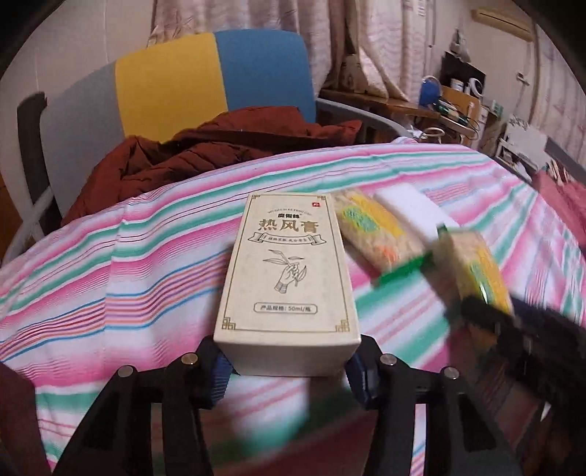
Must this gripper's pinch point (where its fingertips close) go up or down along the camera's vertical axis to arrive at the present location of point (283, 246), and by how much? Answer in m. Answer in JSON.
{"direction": "up", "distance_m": 0.039}

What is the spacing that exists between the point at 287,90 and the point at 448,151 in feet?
2.06

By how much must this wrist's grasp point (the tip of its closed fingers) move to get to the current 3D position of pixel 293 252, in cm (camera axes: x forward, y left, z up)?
(-2.6, -0.3, 3.6)

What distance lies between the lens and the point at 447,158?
1.128 feet

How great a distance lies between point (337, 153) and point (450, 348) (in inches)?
11.38

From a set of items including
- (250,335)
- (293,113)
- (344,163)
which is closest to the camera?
(250,335)

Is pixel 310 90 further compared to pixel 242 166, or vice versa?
pixel 310 90

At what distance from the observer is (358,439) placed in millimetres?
78

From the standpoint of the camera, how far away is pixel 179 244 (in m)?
0.18

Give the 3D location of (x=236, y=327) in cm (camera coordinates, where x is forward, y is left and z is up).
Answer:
(8.0, 1.9, -2.7)

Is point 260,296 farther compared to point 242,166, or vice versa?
point 242,166

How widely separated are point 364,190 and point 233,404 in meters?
0.23

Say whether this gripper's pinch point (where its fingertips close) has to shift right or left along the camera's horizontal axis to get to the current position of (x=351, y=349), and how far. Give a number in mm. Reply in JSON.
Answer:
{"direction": "right", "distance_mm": 25}

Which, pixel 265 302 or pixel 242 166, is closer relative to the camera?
pixel 265 302

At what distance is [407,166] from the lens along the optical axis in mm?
289

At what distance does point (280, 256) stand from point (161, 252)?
0.12 meters

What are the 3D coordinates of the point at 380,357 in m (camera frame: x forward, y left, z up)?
(0.077, -0.037, -0.040)

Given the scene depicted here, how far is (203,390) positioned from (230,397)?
0.131 ft

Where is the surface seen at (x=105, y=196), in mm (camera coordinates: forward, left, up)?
(296, 328, 106)

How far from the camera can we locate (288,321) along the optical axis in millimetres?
82

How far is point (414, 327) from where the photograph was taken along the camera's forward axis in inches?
4.79

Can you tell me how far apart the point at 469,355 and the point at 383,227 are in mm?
116

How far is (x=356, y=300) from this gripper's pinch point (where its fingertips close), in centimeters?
4.5

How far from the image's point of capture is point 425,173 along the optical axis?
28.2 centimetres

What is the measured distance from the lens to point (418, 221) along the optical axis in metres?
0.17

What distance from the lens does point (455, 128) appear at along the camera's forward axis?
1095mm

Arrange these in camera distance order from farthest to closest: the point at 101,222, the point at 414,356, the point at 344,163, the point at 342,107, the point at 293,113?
the point at 342,107 → the point at 293,113 → the point at 344,163 → the point at 101,222 → the point at 414,356
